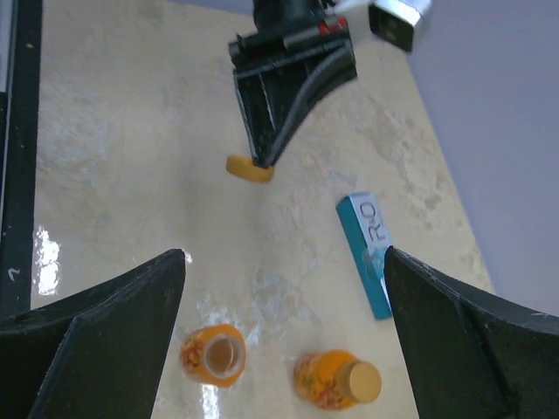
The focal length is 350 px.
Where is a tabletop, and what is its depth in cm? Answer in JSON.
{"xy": [130, 130], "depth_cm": 47.6}
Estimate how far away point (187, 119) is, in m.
0.516
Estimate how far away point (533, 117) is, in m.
0.559
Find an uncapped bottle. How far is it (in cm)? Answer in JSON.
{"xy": [218, 353], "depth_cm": 31.5}
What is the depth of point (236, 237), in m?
0.475
